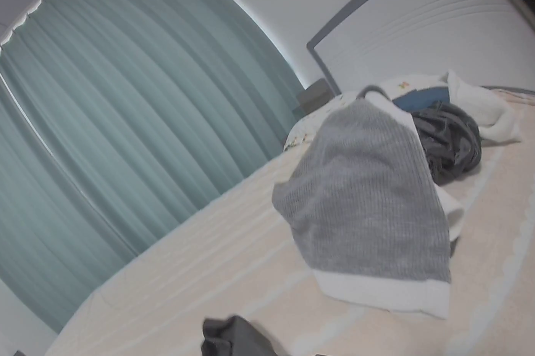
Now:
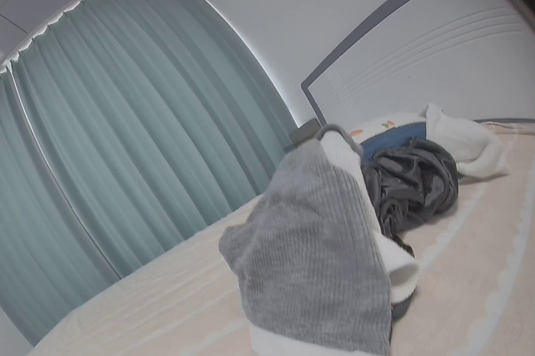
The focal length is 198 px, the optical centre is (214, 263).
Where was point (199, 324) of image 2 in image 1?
[256, 282]
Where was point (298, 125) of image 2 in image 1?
[305, 86]
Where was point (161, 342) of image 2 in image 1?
[215, 303]
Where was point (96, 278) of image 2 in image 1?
[113, 258]
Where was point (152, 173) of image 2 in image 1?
[159, 145]
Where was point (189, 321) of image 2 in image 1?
[242, 281]
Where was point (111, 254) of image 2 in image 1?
[125, 232]
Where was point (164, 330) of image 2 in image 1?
[214, 292]
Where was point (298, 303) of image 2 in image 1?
[374, 243]
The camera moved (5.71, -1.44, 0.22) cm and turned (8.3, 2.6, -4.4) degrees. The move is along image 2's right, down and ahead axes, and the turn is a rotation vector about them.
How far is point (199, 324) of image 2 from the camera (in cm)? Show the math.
Same point in image 1: (256, 282)
Lens distortion: small
With the camera's turn undone = (256, 282) rotated by (-8.3, -2.6, 4.4) degrees = (245, 314)
Shift in x = 245 − 199 = 46 px
Pixels from centre = 245 − 214 = 31 px
Depth = (focal length × move right − pixels from centre × move ahead) ÷ shift = (198 × 5.71 − 31 × 0.22) ÷ 46 = (1130.58 − 6.82) ÷ 46 = 1123.76 ÷ 46 = 24.4 cm
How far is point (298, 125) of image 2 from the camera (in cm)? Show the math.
Same point in image 1: (305, 86)
Lens distortion: too large to triangulate
Depth ≈ 115.4 cm
